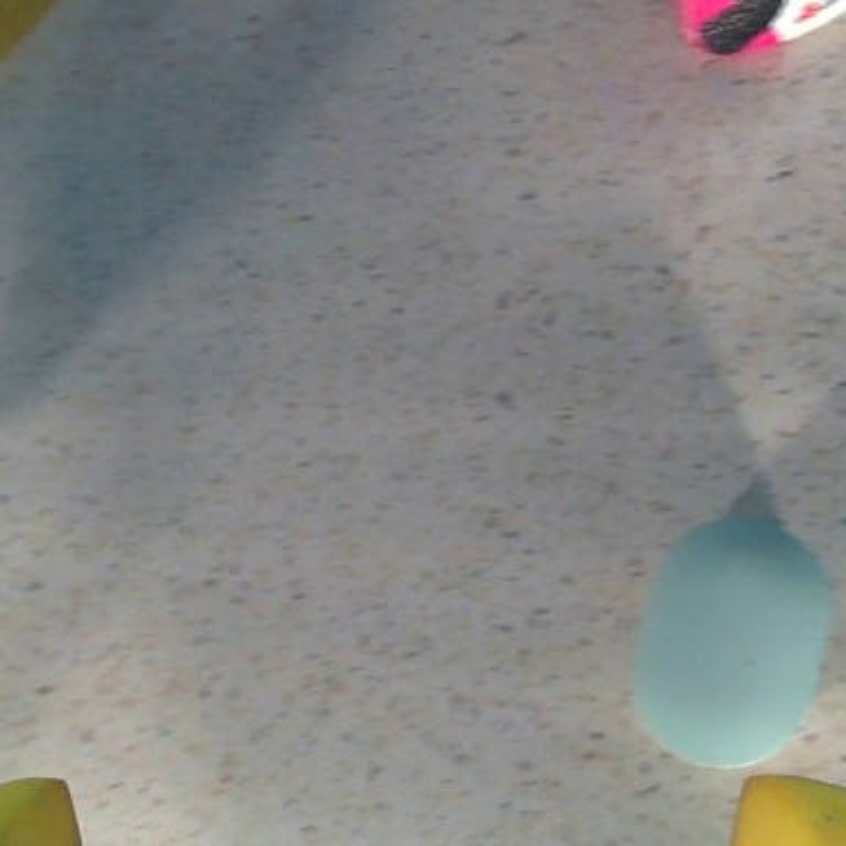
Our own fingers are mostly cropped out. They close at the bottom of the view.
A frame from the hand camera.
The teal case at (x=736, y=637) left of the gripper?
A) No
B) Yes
A
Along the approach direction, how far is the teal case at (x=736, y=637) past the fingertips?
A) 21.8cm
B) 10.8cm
B
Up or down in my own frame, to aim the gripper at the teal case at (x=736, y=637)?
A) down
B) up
A
